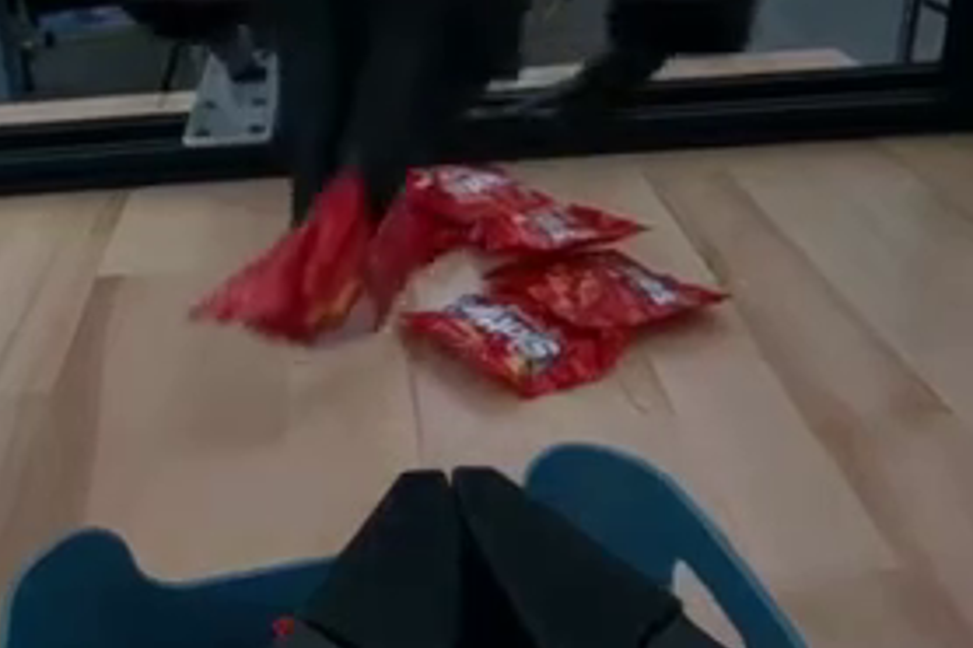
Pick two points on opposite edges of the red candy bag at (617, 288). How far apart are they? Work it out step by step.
True size: about 9.0 cm
Edge pixels: (491, 288), (708, 288)
Size in pixels = 708 - 491 = 217 px
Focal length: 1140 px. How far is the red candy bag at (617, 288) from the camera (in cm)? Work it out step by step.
Distance = focal length * true size / size in pixels = 1140 * 9.0 / 217 = 47.3 cm
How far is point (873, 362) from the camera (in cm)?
42.4
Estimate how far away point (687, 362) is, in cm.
43.3
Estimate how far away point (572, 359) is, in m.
0.432
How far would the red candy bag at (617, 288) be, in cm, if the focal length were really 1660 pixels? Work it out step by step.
Distance = focal length * true size / size in pixels = 1660 * 9.0 / 217 = 68.8 cm
